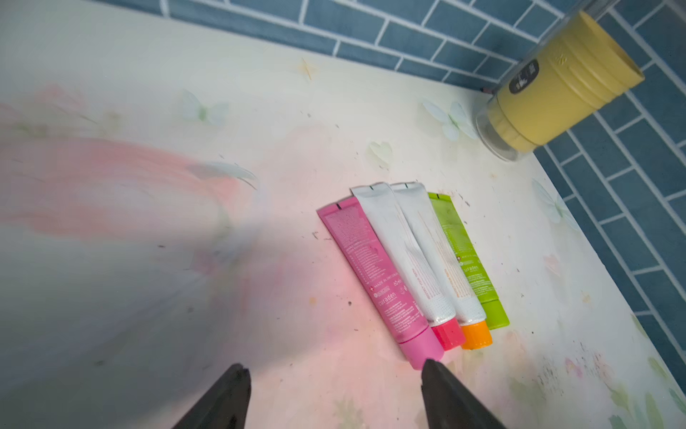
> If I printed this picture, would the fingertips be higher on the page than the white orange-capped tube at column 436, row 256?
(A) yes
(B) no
(B) no
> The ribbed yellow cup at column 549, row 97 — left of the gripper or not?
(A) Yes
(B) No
(B) No
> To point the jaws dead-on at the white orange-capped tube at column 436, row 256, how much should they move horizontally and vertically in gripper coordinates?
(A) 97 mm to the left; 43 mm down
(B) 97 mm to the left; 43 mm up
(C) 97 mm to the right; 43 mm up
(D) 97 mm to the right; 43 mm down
(D) 97 mm to the right; 43 mm down
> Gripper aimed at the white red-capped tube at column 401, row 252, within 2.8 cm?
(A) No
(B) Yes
(A) No
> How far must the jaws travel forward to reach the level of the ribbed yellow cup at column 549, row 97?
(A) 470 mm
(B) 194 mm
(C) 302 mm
(C) 302 mm
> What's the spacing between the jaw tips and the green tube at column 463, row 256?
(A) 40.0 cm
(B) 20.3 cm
(B) 20.3 cm
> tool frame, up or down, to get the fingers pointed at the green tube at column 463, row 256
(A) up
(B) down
(B) down
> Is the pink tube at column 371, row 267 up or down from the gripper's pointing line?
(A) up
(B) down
(B) down
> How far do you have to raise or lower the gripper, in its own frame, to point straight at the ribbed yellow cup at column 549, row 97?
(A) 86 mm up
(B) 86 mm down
(A) 86 mm up
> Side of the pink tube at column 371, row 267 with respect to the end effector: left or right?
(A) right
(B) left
(A) right
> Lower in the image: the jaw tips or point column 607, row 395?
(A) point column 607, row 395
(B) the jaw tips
(A) point column 607, row 395
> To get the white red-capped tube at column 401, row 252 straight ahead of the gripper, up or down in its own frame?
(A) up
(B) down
(B) down
